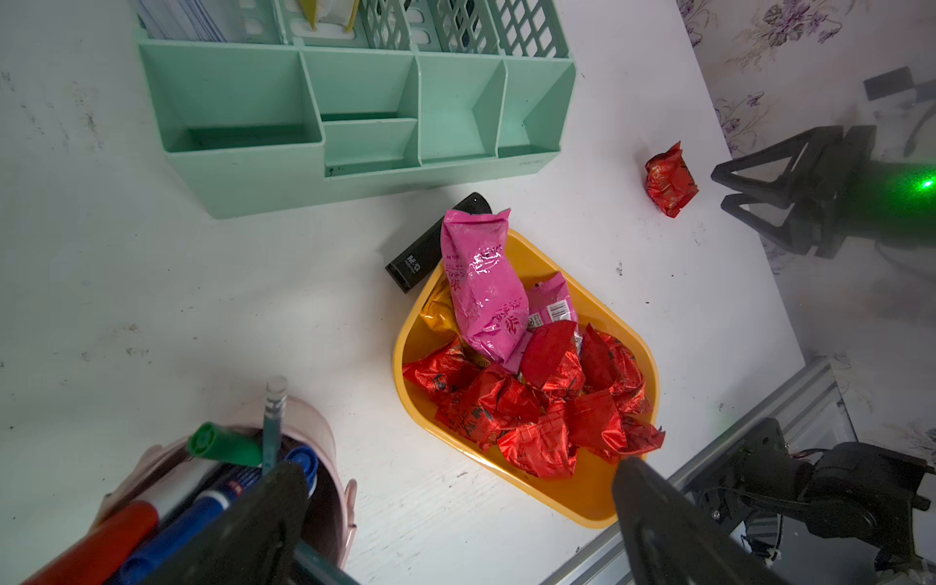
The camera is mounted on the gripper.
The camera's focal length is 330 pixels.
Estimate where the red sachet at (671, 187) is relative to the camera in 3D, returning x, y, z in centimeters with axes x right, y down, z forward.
[28.0, -12.7, 44.0]
